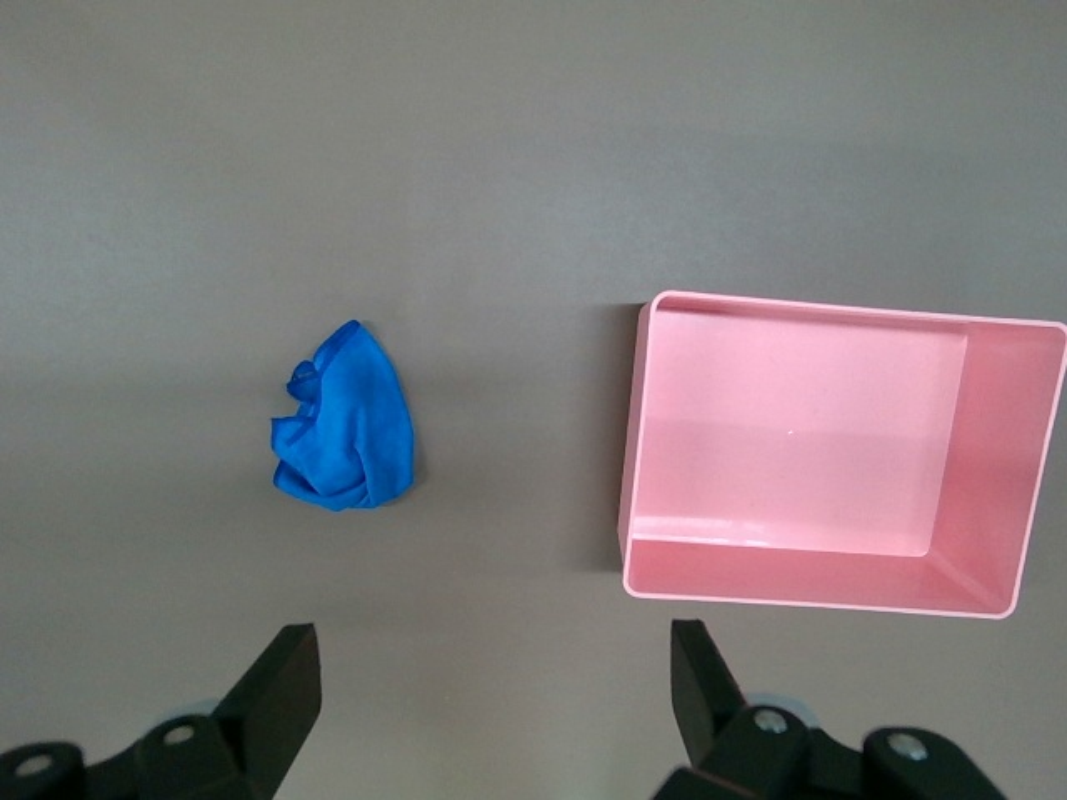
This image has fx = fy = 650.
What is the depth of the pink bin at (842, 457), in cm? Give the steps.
Physical size: about 25.4 cm
Edge pixels: (829, 605), (853, 309)
Apparent size = sqrt((853 - 829)^2 + (605 - 309)^2) = 297 px
Depth = focal length * physical size / apparent size = 650 * 25.4 / 297 = 55.6 cm
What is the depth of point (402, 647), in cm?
62.6
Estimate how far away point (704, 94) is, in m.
0.546
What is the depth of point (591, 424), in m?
0.592
